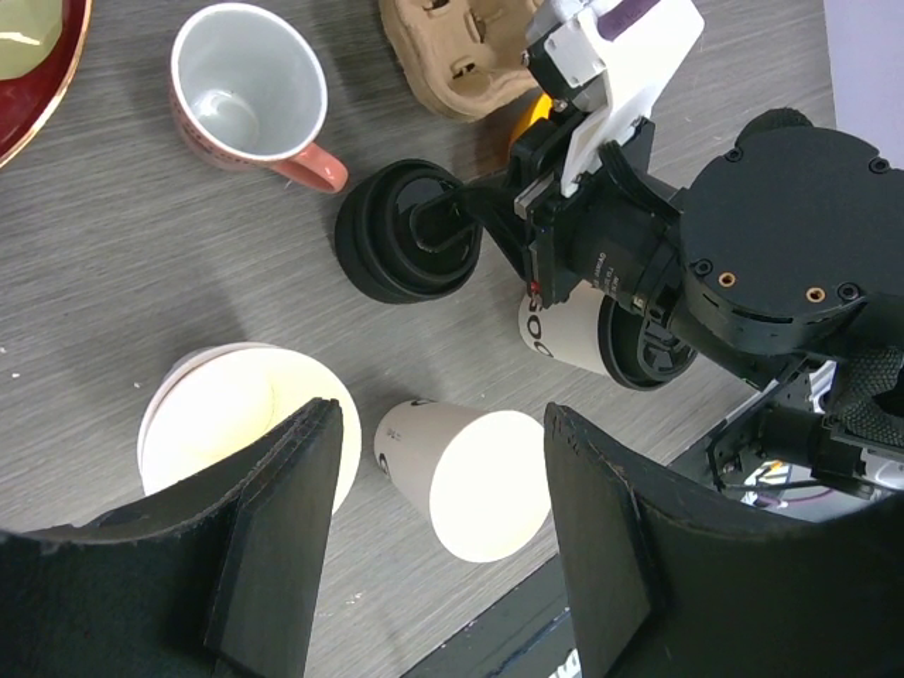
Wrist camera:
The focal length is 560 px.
Operator: When the cup is dragged toward the photo's centre, which side of it leads, right or left? Format: JSON
Robot: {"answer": "right"}
Operator: Suppose the image is cut down the middle and the two halves trade places. Would the cup then sit in the right-hand half? Format: JSON
Robot: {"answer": "yes"}
